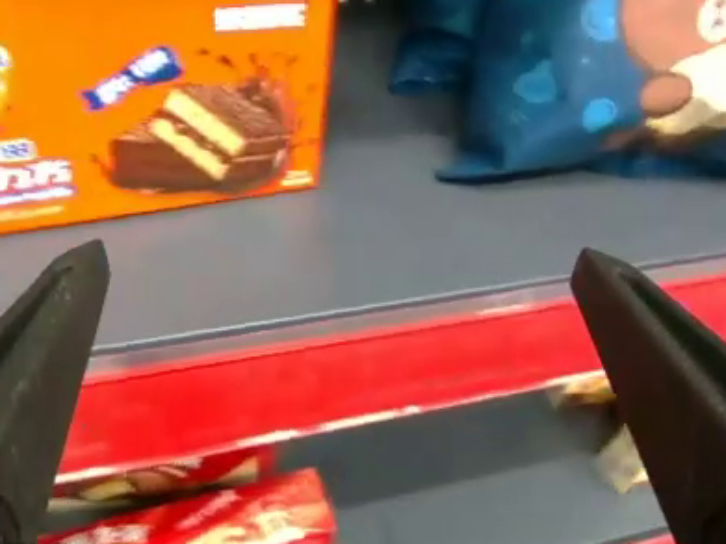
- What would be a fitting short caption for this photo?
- Gripper facing shelves of packaged snacks
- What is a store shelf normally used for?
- It is used to hold and display products for shoppers.
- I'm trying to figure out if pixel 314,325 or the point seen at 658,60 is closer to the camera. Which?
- Pixel 314,325
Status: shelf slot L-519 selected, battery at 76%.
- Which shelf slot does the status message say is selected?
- L-519
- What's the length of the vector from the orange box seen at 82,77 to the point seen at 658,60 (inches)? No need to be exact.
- About 9 inches
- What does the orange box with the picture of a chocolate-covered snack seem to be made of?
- Printed cardboard
